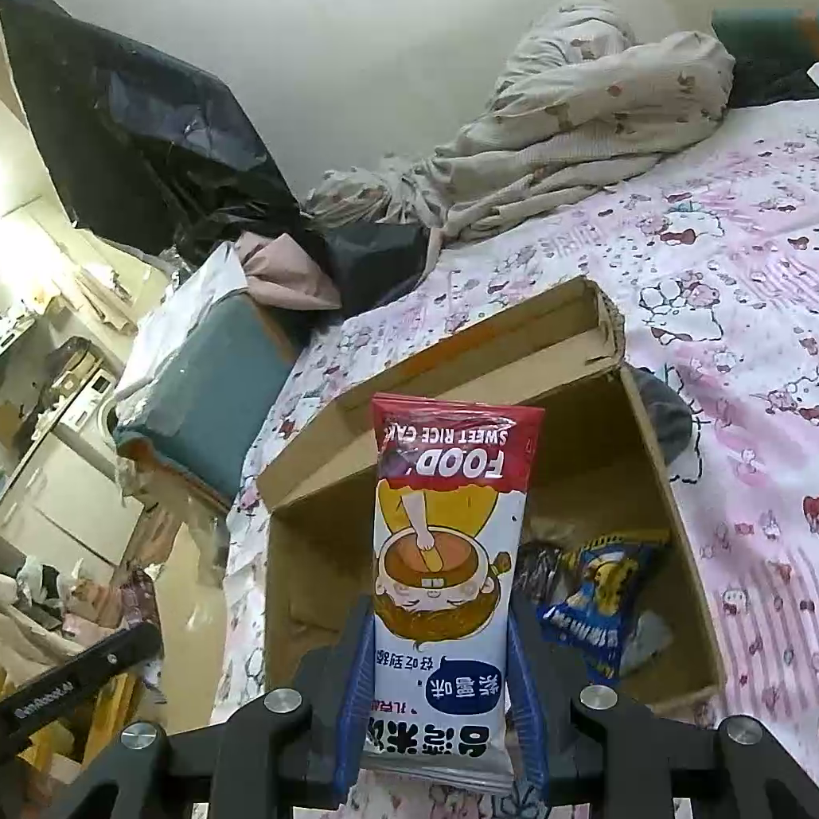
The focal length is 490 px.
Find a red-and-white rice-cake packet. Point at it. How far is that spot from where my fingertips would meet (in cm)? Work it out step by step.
Where the fingertips would meet: at (444, 618), depth ≈ 12.9 cm
Red-and-white rice-cake packet: at (449, 559), depth ≈ 10.5 cm
Ahead = object depth − fingertip depth = 10.5 − 12.9 = -2.4 cm
Right of the fingertips ≈ 0.1 cm
Down from the fingertips ≈ -2.0 cm
Distance = √(ahead² + right² + down²) = √((-2.4)² + 0.1² + (-2.0)²) = 3.1 cm
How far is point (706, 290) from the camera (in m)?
0.43
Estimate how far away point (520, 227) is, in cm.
82.3
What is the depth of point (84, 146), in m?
0.81
